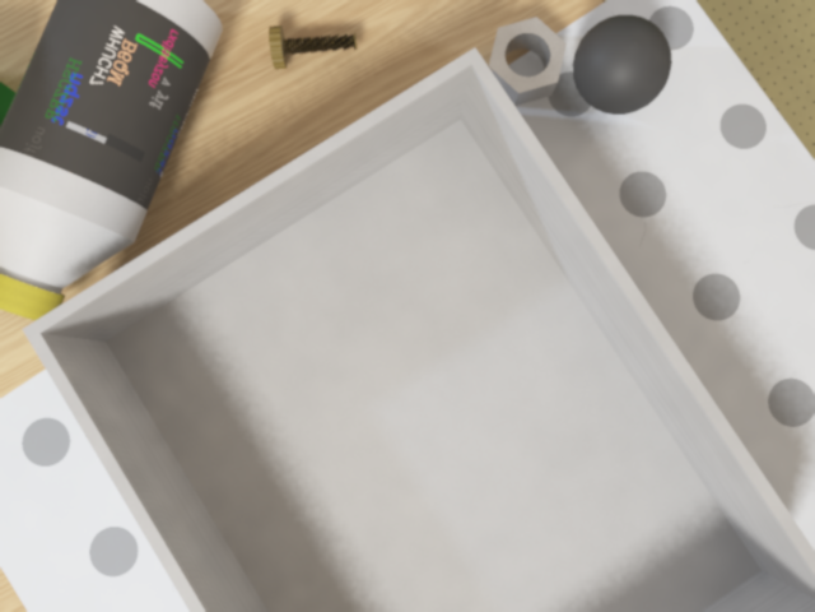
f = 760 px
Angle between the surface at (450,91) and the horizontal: 90 degrees
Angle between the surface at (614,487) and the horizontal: 0 degrees
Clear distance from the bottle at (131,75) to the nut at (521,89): 12 cm
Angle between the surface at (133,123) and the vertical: 41 degrees
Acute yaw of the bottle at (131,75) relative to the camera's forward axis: 21 degrees
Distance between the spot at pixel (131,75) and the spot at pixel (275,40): 7 cm
